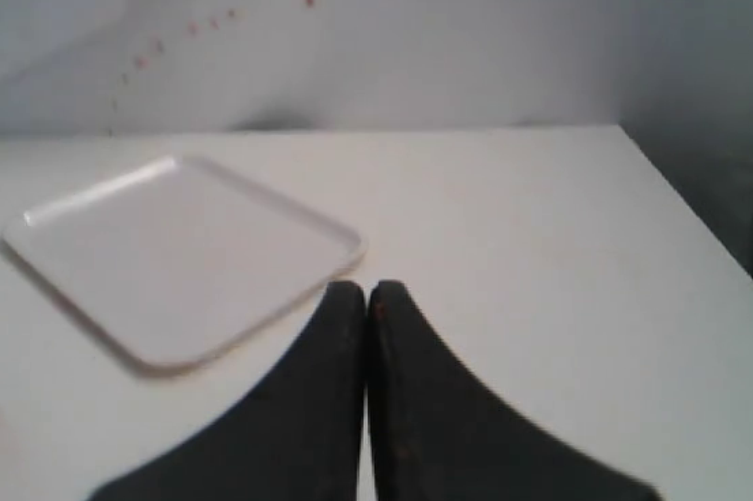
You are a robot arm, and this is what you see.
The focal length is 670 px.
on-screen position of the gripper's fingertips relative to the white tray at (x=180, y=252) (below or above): Below.
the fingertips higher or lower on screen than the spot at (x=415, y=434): Higher.
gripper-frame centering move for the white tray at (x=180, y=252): Left: 13.8 cm / down: 17.1 cm.
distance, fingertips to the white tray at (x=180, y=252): 44.4 cm.
